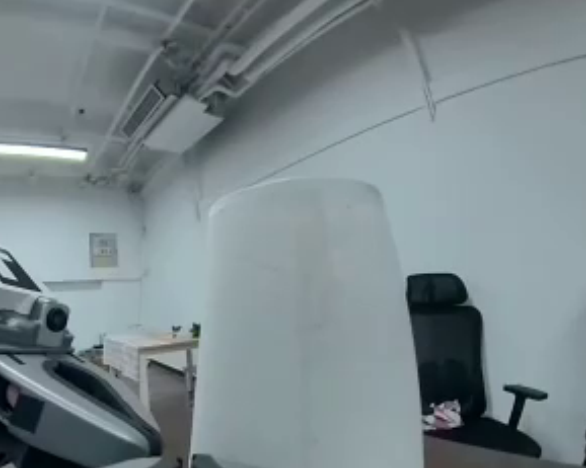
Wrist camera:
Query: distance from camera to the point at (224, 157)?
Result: Approximately 331.4 cm
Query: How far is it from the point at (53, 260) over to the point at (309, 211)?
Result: Approximately 481.8 cm
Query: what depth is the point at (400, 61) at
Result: Approximately 209.0 cm
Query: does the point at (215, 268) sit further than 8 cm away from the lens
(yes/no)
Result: Yes
